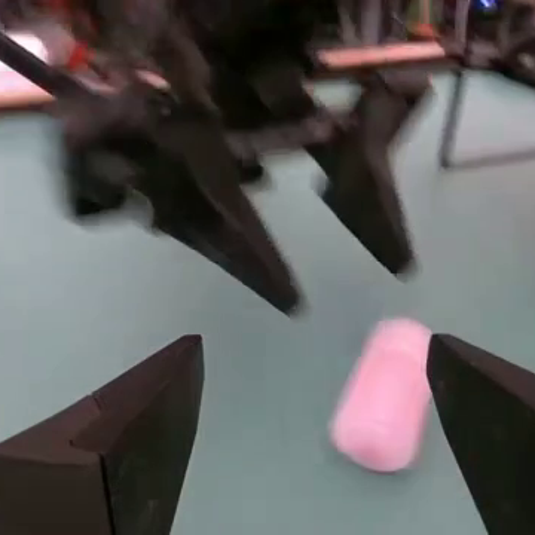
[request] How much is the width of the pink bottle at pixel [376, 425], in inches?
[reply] approximately 1.3 inches
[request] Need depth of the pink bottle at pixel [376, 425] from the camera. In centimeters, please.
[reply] approximately 18.1 centimeters
